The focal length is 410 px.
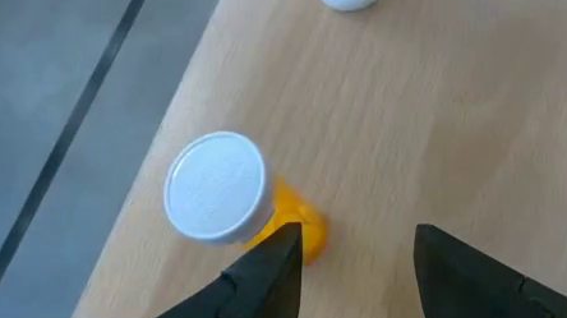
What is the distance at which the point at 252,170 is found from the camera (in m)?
0.093

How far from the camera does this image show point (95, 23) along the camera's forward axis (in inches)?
74.27

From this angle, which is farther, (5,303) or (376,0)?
(5,303)

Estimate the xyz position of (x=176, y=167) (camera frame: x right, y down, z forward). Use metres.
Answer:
(-0.025, 0.002, 0.102)

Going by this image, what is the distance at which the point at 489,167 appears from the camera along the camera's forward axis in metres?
0.131

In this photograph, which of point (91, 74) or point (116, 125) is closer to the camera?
point (116, 125)

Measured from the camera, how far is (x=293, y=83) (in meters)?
0.172

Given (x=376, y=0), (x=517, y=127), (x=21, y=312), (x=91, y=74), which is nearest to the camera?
(x=517, y=127)

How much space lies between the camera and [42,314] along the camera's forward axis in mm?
1436

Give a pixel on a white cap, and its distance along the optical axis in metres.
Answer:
(224, 194), 0.094 metres

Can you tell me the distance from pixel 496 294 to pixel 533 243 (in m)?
0.068

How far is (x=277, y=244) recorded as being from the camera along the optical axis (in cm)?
8.9

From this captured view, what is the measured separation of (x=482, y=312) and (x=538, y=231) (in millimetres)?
68

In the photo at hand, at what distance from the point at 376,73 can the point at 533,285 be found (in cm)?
10.8

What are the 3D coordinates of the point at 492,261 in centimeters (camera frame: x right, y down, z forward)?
(4.2, 2.0, 7.8)

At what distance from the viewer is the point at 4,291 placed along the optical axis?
5.023ft

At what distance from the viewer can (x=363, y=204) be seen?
142mm

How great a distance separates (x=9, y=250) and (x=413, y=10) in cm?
180.7
